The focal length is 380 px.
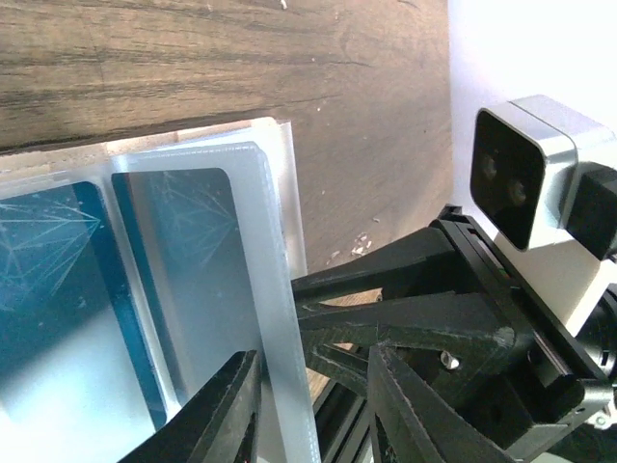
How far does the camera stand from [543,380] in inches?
4.95

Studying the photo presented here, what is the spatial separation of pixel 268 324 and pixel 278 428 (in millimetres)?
33

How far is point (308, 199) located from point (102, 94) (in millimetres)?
125

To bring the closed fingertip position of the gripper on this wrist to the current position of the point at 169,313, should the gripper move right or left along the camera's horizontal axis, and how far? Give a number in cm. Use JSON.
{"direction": "left", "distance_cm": 4.5}

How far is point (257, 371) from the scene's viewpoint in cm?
9.2

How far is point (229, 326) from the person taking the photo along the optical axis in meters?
0.094

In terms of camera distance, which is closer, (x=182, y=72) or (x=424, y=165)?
(x=182, y=72)

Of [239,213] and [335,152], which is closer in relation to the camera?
[239,213]

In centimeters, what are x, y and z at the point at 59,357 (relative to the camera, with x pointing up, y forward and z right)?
(-3.2, 9.8, -6.6)

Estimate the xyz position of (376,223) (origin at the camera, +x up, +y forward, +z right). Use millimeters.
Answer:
(10, 315, 53)

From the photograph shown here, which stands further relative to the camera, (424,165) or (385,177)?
(424,165)

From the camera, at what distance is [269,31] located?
18.1cm

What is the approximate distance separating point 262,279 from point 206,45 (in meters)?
0.110

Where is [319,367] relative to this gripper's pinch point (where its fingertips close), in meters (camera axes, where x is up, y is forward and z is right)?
(-0.016, 0.049, 0.002)

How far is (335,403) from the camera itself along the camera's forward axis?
0.864 ft

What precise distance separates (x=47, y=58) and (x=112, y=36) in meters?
0.022

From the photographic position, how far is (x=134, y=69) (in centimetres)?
12.1

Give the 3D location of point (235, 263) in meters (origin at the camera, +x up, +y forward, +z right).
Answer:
(-0.007, 0.086, -0.017)

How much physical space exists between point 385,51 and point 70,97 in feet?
0.898

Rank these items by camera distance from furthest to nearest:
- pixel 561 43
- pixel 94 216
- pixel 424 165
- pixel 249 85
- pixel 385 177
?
pixel 561 43 → pixel 424 165 → pixel 385 177 → pixel 249 85 → pixel 94 216

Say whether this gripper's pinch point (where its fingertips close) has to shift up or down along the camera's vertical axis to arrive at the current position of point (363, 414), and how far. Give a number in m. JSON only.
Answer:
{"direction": "down", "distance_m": 0.109}

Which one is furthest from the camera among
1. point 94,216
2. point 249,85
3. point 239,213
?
point 249,85

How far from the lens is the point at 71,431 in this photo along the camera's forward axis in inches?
4.01

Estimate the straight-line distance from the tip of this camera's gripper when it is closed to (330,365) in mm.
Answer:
51

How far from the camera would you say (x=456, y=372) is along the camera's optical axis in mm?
133

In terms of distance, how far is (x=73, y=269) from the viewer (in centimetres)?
10.1

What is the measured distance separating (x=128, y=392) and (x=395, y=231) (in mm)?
285
